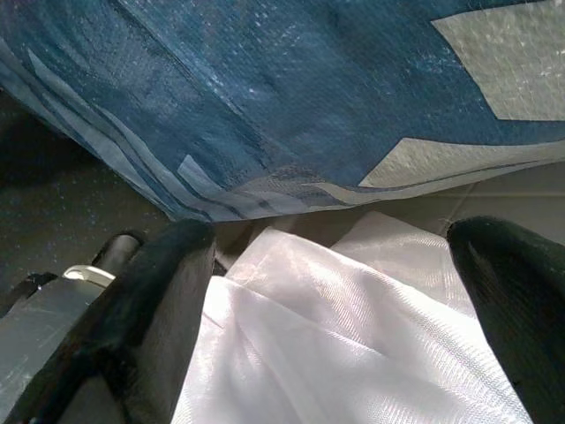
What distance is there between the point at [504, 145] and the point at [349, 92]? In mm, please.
around 61 millimetres
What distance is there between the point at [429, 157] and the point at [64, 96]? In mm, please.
around 278 millimetres
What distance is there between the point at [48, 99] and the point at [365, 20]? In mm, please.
around 301 millimetres
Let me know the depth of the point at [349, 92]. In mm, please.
around 144 millimetres
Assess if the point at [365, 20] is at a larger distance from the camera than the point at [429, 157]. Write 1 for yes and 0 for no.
0
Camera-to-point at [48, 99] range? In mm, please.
around 309 millimetres
